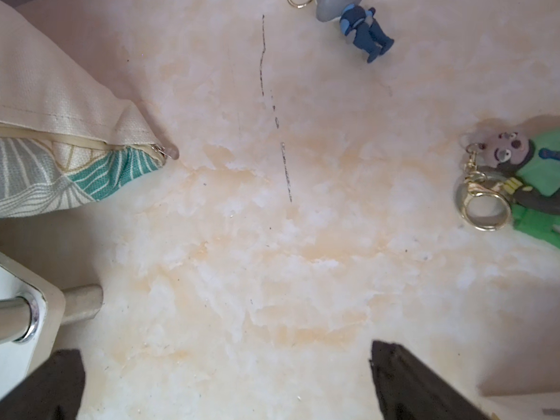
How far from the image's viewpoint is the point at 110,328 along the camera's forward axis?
24.8 centimetres

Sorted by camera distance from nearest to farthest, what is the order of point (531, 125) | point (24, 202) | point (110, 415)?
point (24, 202) → point (531, 125) → point (110, 415)

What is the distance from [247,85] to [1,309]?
22.5 cm

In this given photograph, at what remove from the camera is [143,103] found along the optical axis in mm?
267

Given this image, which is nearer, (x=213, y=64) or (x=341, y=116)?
(x=341, y=116)

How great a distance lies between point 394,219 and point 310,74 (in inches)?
4.53

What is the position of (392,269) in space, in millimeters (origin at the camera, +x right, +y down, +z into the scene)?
(68, 35, 219)

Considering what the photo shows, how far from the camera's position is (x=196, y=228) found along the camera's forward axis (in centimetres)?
24.5

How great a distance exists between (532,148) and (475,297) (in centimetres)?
8.3

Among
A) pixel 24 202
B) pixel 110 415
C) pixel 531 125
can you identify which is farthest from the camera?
pixel 110 415

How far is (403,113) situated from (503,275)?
10.7 centimetres

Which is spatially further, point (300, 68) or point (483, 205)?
point (300, 68)

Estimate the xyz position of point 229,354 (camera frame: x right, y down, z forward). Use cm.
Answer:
(-3.8, 9.7, 23.0)

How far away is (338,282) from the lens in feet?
0.733

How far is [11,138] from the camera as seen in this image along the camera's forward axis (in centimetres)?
15.3

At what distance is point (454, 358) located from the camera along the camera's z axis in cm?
20.9

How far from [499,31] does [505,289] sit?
0.494 ft

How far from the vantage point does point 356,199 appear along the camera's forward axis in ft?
0.746

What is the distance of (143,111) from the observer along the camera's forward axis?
0.266 m

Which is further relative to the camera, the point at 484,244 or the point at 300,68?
the point at 300,68

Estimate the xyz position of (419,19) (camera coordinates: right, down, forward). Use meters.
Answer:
(0.094, -0.124, 0.234)

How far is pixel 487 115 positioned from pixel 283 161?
0.128 meters

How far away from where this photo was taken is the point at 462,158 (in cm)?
21.9
